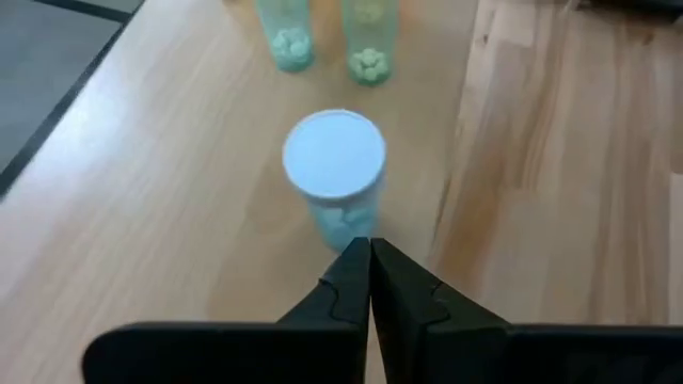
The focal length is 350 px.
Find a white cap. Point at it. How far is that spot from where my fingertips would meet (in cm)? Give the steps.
Where the fingertips would meet: at (375, 255), depth ≈ 11.0 cm
White cap: at (335, 147), depth ≈ 8.6 cm
Ahead = object depth - fingertip depth = 8.6 - 11.0 = -2.4 cm
Right of the fingertips ≈ -1.2 cm
Down from the fingertips ≈ -3.1 cm
Straight-line distance = √(ahead² + right² + down²) = √((-2.4)² + (-1.2)² + (-3.1)²) = 4.1 cm
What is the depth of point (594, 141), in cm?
31.0
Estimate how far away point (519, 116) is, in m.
0.33
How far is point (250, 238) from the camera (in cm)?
14.2
